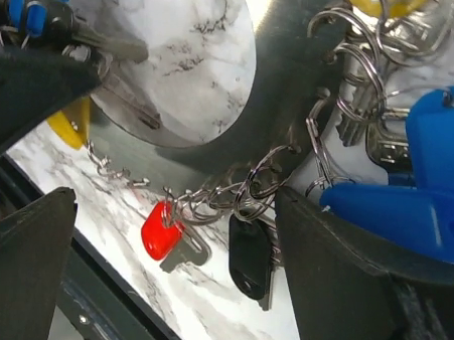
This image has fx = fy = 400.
Operator: After an up-down flip of the picture, where would the red tag seen at (160, 238) sit relative to the yellow tag seen at (76, 115): right or left?
Robot: right
Operator: If the yellow tag seen at (76, 115) started tipping sideways toward the red tag seen at (160, 238), which side of the yellow tag seen at (76, 115), left or right as the camera sees it, would need a brace?
Robot: right
